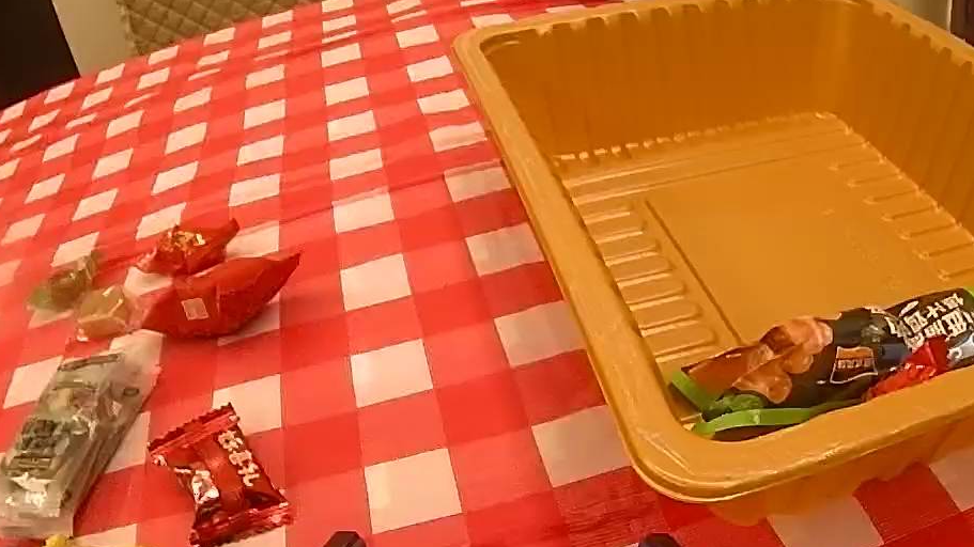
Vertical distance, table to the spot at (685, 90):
2 cm
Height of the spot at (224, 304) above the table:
2 cm
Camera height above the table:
19 cm
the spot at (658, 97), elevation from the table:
2 cm
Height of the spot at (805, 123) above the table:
0 cm
